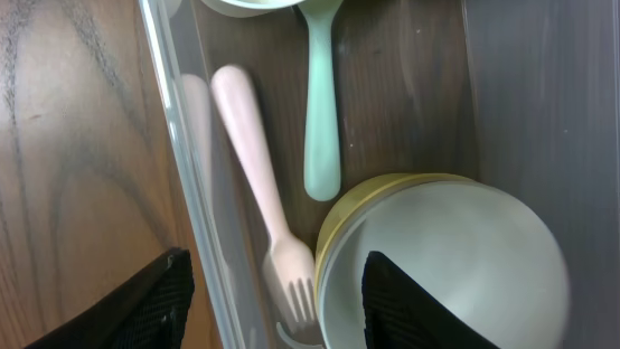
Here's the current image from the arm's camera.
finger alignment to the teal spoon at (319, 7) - 1.0 inches right, then 2.3 inches up
